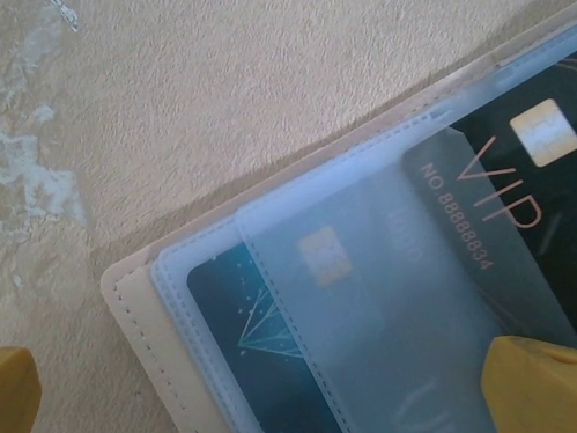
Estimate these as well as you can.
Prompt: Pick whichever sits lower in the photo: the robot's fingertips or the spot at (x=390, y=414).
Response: the spot at (x=390, y=414)

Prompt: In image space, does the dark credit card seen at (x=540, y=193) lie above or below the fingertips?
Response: above

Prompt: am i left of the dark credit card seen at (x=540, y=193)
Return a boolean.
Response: true

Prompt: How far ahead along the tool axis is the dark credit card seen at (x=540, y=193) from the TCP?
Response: 1.1 cm

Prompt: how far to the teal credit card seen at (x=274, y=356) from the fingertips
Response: 0.4 cm

